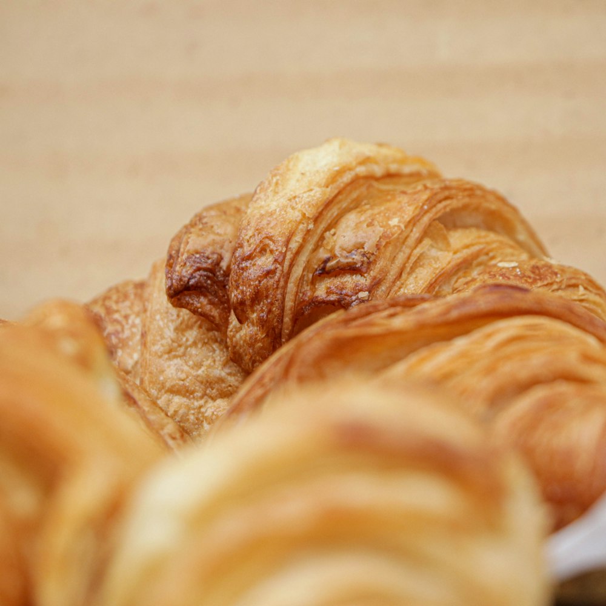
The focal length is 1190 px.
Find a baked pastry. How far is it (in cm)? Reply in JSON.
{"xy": [168, 352], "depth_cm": 28.1}
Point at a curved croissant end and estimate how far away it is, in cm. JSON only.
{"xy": [205, 260], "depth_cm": 27.3}
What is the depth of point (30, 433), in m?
0.172
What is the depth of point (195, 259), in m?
0.274
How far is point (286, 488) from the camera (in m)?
0.163
